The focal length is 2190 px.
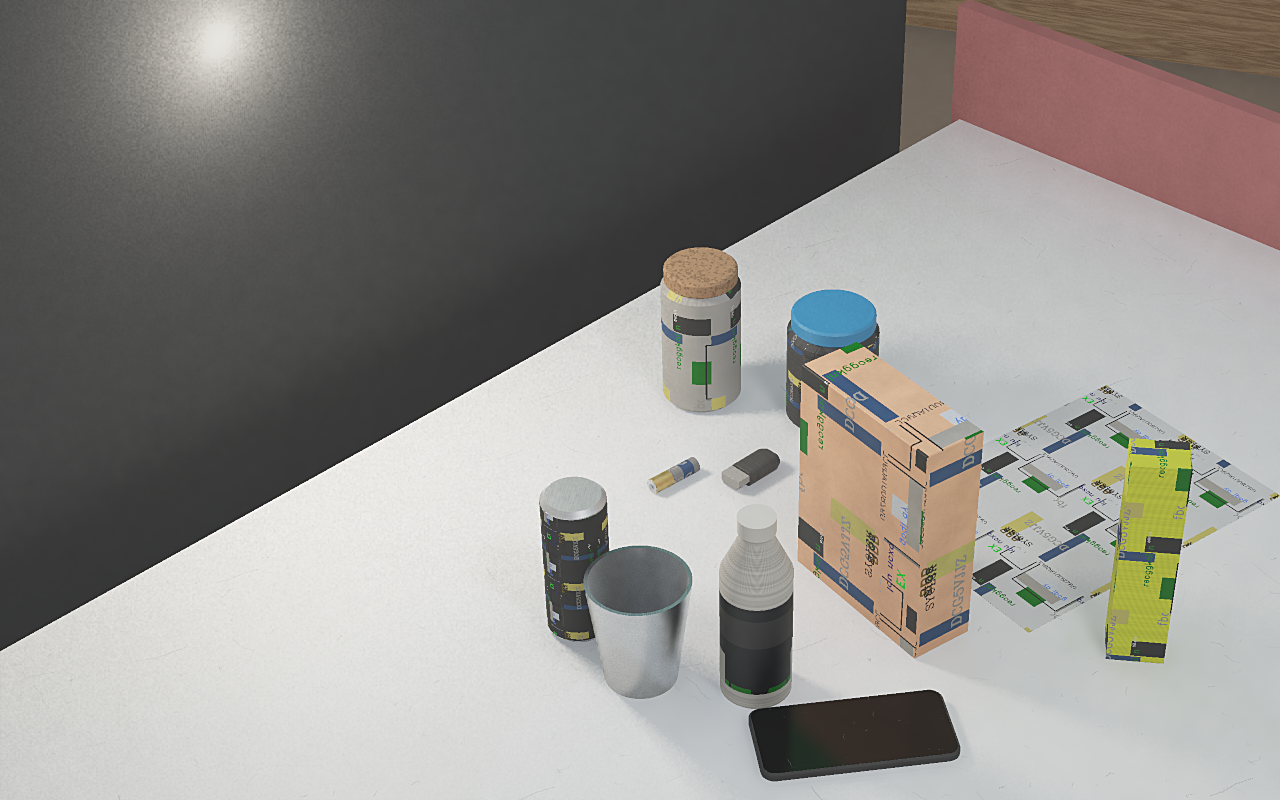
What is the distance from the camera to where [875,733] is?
5.461 feet

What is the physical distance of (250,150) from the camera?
1.884 m

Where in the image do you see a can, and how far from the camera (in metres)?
[571,551], 1.710 metres

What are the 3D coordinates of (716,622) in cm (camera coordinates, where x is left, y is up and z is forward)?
(-6.2, -18.1, 178.5)

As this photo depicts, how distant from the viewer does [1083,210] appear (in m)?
2.300

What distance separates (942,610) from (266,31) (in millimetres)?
739

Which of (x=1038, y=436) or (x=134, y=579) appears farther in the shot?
(x=1038, y=436)

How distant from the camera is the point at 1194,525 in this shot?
1870mm

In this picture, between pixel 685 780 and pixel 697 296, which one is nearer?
pixel 685 780

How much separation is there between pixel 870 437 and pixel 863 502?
67mm

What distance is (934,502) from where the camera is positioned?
5.440 feet

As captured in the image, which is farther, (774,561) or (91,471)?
(91,471)

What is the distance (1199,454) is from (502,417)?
2.068 ft

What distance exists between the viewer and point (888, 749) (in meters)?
1.650

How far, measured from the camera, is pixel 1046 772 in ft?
5.373

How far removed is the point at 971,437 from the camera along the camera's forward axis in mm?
1646

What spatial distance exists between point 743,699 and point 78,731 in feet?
1.694

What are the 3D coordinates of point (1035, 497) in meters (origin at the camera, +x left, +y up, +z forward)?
(-0.344, -0.085, 1.907)
